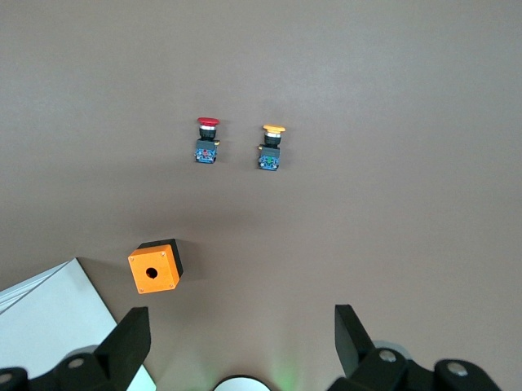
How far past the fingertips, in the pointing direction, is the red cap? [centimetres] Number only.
39.9

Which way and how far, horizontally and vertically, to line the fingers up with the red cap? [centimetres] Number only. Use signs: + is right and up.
(-8.3, 14.4)

